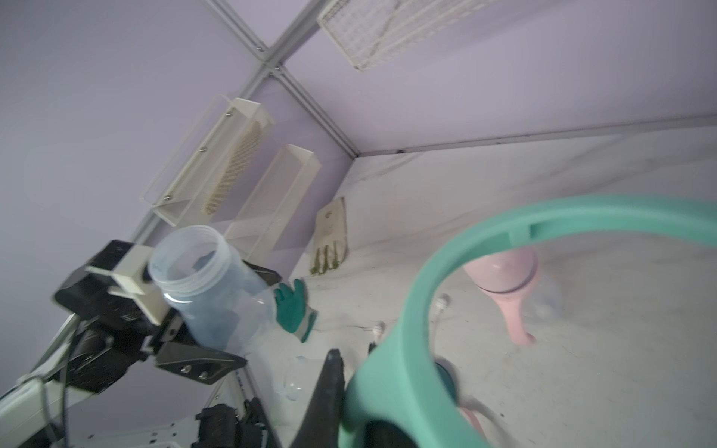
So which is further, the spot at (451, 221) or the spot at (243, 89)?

spot at (243, 89)

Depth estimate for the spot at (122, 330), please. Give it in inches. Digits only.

11.3

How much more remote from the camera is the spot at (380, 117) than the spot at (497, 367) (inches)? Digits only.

14.7

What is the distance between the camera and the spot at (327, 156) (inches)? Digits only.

35.3

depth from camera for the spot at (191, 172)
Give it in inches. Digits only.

25.4

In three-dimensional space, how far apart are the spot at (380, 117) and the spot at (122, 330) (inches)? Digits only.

26.4

